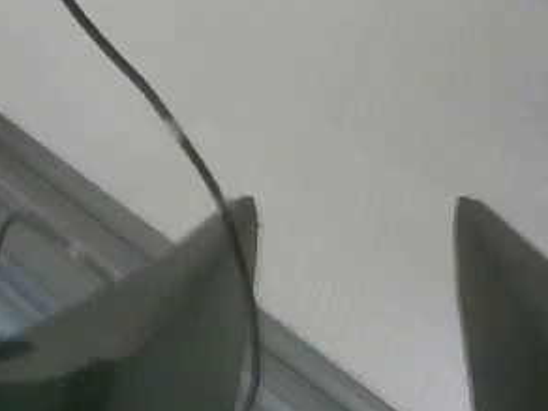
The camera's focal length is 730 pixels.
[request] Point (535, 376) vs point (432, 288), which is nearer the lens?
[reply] point (535, 376)
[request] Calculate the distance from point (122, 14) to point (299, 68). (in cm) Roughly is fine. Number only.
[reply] 10
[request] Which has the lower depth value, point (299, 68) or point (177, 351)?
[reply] point (177, 351)
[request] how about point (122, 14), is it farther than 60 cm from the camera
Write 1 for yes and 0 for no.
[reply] 0
